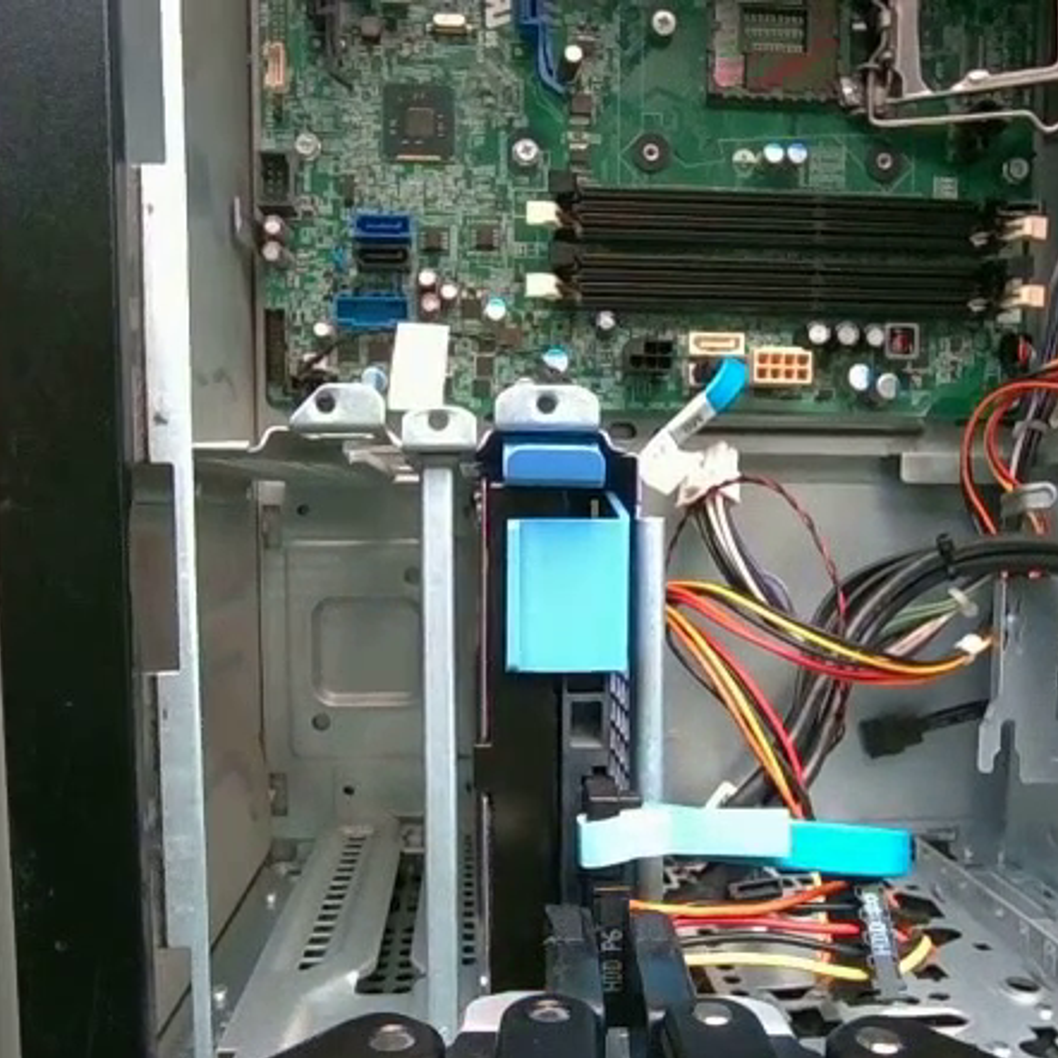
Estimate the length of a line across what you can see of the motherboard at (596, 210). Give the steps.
Actual span ~ 23.1 cm
Opposite edges: (257, 210), (1011, 210)
Span in the image = 1011 - 257 = 754 px
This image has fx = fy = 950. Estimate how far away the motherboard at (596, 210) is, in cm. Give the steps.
Depth = focal length * actual span / span in the image = 950 * 23.1 / 754 = 29.1 cm
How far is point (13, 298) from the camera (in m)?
0.134
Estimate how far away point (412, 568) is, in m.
0.312
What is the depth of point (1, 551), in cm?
13.7
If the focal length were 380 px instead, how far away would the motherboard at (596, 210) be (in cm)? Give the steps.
Depth = focal length * actual span / span in the image = 380 * 23.1 / 754 = 11.6 cm
